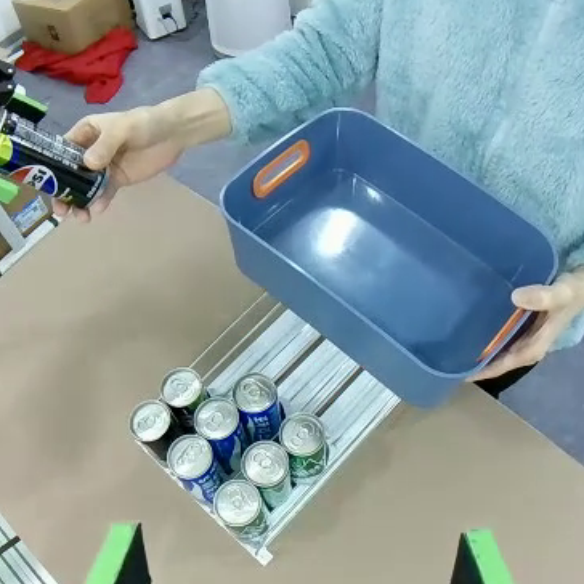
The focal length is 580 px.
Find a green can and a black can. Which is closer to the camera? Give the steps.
Green can: at (304, 438), depth ≈ 63.0 cm
Black can: at (37, 158), depth ≈ 43.2 cm
Compare the depths: 43.2 < 63.0
Closer to the camera: black can
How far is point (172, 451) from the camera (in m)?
0.64
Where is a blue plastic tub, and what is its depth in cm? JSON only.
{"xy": [390, 252], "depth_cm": 58.8}
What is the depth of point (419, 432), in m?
0.77
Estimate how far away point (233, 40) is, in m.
2.30
